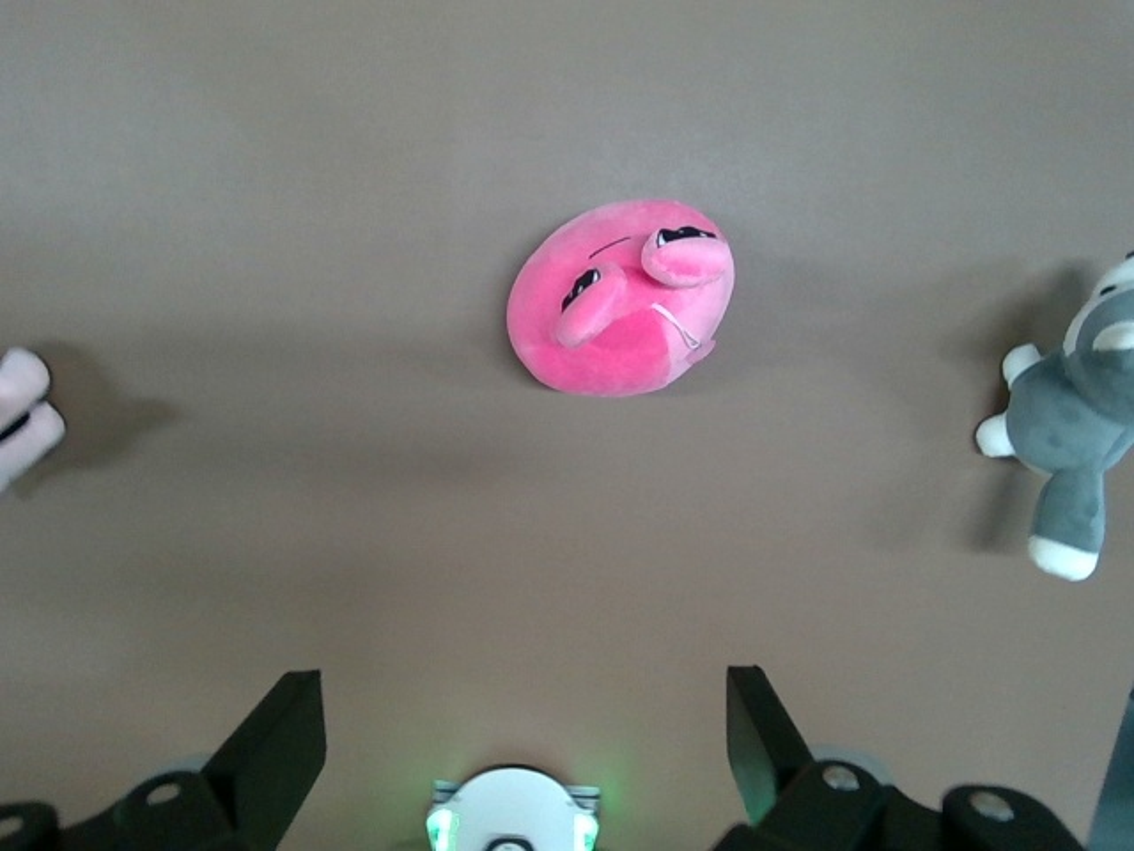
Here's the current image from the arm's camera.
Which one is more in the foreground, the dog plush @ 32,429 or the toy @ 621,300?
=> the toy
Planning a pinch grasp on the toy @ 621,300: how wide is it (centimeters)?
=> approximately 18.2 cm
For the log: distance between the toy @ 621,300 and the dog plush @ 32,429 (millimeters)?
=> approximately 542 mm
